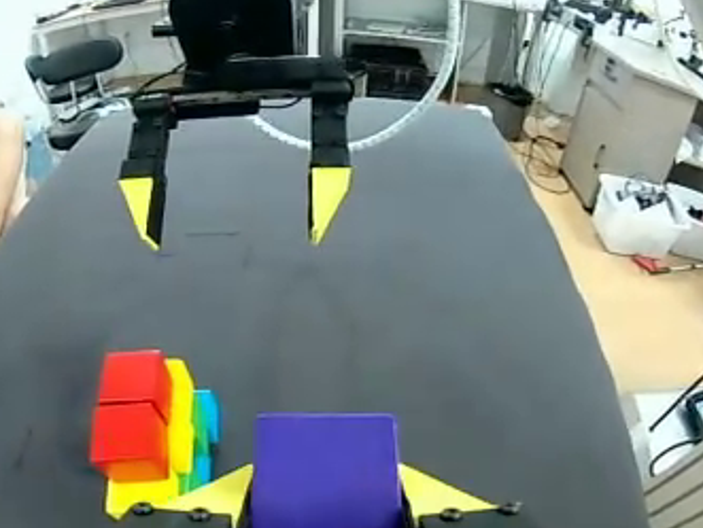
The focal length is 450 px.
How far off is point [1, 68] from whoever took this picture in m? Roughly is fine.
about 1.7 metres
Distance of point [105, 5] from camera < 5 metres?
yes
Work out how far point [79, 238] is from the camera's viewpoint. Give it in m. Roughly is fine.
about 0.4 metres
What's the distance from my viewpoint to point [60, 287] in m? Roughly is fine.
about 0.4 metres
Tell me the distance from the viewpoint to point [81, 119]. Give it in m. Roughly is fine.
about 1.2 metres
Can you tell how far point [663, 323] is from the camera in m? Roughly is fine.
about 1.4 metres
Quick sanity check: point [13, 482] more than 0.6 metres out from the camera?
no
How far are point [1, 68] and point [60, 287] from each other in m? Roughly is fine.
about 2.3 metres
